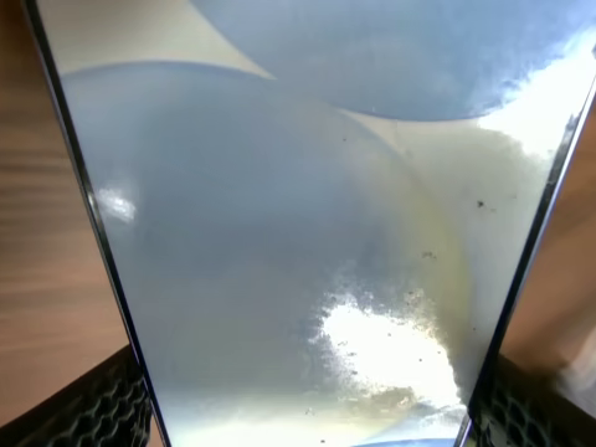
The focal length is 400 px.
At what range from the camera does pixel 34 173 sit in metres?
0.123

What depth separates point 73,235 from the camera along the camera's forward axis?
143 mm

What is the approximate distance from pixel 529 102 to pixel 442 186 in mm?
18

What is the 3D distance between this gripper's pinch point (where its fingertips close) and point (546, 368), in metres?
0.598

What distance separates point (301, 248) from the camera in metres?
0.073

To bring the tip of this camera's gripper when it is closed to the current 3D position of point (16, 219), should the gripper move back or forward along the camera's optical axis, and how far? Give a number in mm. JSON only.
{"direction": "forward", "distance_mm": 36}

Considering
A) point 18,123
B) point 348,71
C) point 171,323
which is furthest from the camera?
point 18,123

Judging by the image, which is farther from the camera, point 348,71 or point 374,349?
point 374,349

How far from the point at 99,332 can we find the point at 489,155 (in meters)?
0.172

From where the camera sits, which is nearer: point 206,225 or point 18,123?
point 206,225

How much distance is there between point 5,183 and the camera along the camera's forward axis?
12.2cm

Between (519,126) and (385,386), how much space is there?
2.36 inches

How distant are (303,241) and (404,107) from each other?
28mm

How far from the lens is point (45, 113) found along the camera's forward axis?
113 millimetres

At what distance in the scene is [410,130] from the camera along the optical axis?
0.209 feet

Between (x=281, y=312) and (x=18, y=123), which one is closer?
(x=281, y=312)

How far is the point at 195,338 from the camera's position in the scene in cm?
8.2

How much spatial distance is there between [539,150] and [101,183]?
72 mm

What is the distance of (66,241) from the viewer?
0.469ft

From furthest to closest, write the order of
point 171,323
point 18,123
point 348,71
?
point 18,123 > point 171,323 > point 348,71

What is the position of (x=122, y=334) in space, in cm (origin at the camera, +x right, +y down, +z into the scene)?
(-7.8, 4.9, 18.3)

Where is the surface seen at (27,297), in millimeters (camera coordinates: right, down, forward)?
(-100, 27, 153)

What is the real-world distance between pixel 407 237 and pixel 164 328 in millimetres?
50

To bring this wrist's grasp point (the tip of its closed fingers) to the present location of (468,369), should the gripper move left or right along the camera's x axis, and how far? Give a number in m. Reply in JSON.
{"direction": "right", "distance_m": 0.034}

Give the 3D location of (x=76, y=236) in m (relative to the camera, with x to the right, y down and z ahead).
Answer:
(-0.077, 0.005, 0.143)

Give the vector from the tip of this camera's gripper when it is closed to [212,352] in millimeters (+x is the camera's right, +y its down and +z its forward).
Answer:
(-21, -8, -12)

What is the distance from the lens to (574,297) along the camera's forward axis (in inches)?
15.47
